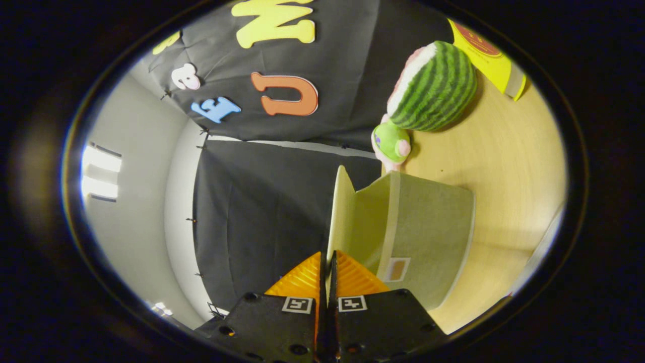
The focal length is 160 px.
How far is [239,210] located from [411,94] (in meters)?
1.117

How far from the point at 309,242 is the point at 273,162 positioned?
625 millimetres

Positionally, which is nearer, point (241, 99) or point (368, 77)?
point (368, 77)

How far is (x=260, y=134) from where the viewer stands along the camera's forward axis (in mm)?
852

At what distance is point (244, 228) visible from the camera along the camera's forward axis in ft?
3.119

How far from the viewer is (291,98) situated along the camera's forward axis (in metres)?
0.558

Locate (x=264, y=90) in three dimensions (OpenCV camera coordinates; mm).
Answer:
(-252, -429, 510)

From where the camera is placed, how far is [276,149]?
99.4 centimetres

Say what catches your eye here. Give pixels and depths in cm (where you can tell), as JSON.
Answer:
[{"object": "table", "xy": [509, 152]}, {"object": "storage box", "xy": [429, 236], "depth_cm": 15.2}]

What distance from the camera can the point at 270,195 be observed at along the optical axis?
38.51 inches

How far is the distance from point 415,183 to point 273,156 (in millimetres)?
962

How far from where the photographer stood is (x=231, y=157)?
0.985 meters

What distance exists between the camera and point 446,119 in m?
0.222

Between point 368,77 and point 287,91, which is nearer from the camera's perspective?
point 368,77

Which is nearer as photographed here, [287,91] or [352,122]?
[287,91]

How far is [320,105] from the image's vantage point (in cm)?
58.7

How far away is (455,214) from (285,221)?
935mm

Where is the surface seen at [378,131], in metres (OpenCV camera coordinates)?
(0.155, -0.181, 0.453)
